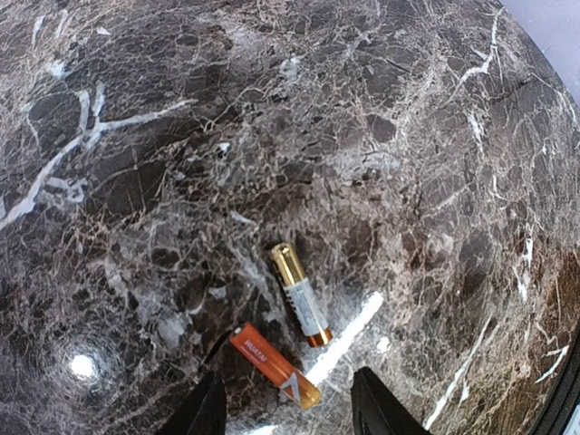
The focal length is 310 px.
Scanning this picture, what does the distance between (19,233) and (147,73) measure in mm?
92

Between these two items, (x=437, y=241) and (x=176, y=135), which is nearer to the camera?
(x=176, y=135)

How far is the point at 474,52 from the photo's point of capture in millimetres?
187

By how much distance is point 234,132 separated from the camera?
0.425 feet

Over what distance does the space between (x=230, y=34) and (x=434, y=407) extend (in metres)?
0.220

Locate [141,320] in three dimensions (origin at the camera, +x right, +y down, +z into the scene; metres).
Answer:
(-0.055, 0.039, 0.108)

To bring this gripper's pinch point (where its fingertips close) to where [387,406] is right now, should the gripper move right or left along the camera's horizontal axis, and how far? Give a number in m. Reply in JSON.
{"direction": "right", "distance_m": 0.024}

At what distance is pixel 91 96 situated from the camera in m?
0.117

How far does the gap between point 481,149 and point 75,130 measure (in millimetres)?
224

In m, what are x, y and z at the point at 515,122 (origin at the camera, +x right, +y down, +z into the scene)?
(0.177, -0.073, 0.183)

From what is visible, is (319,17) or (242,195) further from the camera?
(319,17)

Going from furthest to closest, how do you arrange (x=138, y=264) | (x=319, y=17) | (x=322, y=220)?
(x=319, y=17) > (x=322, y=220) > (x=138, y=264)

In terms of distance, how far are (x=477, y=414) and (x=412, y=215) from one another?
0.426ft

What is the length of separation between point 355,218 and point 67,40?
0.174m

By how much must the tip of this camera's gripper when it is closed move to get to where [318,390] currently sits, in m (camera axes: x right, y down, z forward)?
(0.012, 0.016, 0.021)

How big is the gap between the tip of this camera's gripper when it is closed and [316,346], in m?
0.025

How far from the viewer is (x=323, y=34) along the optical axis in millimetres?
152

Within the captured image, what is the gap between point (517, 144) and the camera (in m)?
0.179

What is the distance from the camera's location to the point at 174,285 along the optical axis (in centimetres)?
11.4

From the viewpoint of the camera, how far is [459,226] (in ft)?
0.493

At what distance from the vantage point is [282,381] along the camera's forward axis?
10.9cm

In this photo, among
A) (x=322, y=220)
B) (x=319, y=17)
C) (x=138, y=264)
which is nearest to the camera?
(x=138, y=264)

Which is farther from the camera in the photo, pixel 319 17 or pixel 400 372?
pixel 319 17

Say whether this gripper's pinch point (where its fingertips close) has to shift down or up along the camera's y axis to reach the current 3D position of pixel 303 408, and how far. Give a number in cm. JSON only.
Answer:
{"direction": "down", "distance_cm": 2.7}

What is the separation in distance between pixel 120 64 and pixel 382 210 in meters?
0.144

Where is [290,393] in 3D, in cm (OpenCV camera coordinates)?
(0.3, 6.8, 10.8)

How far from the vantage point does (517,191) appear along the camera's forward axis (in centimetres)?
16.9
